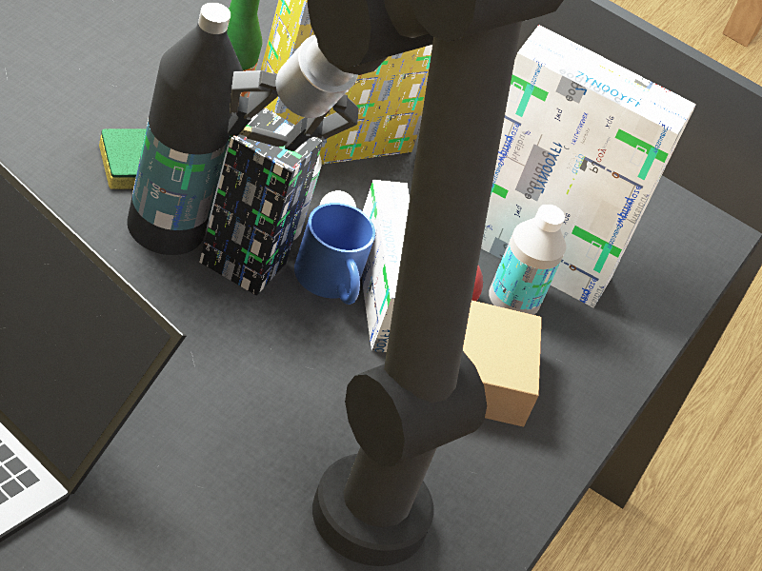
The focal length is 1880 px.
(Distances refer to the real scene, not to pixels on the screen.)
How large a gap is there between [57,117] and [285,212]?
35.4 cm

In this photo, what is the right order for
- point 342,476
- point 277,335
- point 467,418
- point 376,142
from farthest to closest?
point 376,142 > point 277,335 > point 342,476 > point 467,418

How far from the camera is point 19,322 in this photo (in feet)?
6.047

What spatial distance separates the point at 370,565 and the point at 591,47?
2.890 feet

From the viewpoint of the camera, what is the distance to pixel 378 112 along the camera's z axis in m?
2.204

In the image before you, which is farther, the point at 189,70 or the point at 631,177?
the point at 631,177

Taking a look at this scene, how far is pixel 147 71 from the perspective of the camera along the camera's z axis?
7.444 ft

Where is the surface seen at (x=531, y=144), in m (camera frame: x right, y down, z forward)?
(0.167, -0.156, 2.076)

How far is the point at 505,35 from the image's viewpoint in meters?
1.499

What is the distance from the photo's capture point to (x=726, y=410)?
3.089 metres

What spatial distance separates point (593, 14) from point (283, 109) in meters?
0.502

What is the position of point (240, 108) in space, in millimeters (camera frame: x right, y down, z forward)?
(-134, -169, 1788)

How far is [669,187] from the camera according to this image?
92.91 inches

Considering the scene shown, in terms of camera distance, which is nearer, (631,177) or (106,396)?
(106,396)

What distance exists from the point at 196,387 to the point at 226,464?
101 millimetres

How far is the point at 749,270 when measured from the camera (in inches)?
99.02

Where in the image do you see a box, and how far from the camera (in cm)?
(258, 205), 197.9 cm

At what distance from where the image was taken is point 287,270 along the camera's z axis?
2101mm
